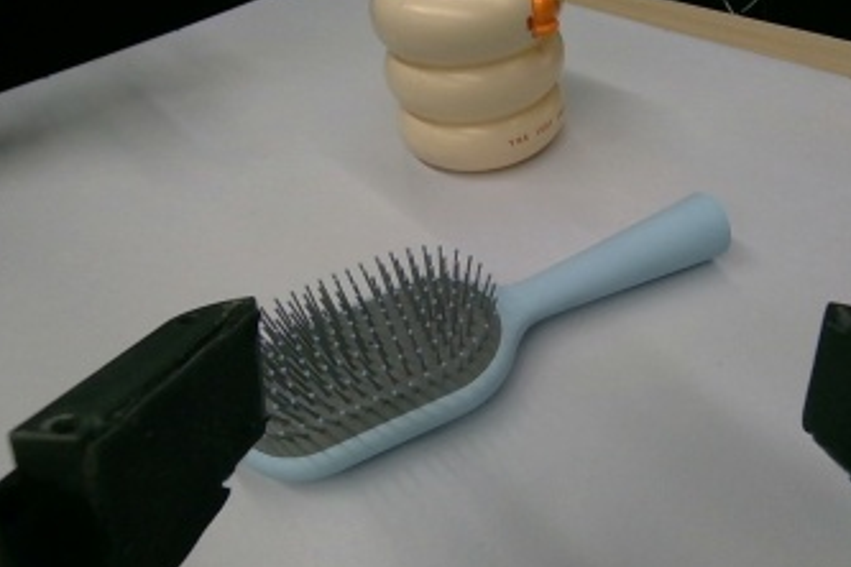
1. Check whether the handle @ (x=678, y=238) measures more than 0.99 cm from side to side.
yes
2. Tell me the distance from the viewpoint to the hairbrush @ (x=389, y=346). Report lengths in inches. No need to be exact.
8 in
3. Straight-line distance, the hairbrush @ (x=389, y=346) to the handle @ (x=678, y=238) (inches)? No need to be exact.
5 in
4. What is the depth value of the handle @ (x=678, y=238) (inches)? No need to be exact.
9 in
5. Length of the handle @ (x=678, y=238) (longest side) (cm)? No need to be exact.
10 cm
